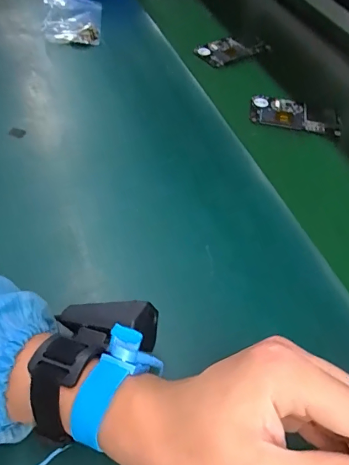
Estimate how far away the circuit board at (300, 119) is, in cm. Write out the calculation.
Opposite edges: (249, 107), (340, 124)
Physical span ≈ 12.9 cm
Span in pixels = √((340 - 249)² + (124 - 107)²) = 93 px
Focal length ≈ 400 px
Depth = focal length · physical span / span in pixels = 400 · 12.9 / 93 = 55.5 cm
